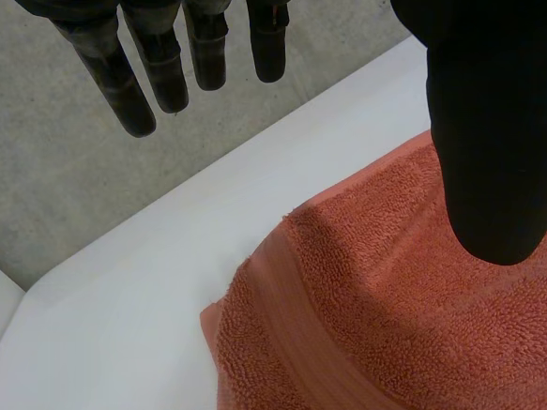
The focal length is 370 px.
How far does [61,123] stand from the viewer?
1.789 ft

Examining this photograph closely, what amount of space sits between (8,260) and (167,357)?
16.77 inches

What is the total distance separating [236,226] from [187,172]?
0.798 feet

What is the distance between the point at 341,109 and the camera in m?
0.542

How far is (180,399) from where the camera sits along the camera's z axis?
256mm

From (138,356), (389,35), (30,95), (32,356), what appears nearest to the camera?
(138,356)

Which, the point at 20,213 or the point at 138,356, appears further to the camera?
the point at 20,213

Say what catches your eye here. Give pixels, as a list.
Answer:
- towel (400, 338)

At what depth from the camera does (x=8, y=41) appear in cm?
49.8

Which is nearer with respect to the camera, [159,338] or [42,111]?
[159,338]

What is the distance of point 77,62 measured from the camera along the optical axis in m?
0.530

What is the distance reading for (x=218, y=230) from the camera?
436 millimetres

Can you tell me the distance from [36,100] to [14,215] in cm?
17.7

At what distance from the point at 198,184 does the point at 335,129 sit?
0.233 meters

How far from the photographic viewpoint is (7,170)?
540 mm

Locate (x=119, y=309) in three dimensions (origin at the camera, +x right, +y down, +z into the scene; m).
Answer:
(-0.165, 0.112, 0.395)

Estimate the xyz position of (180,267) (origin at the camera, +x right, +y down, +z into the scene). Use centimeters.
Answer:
(-10.3, 7.0, 40.8)

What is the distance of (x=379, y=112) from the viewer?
18.41 inches
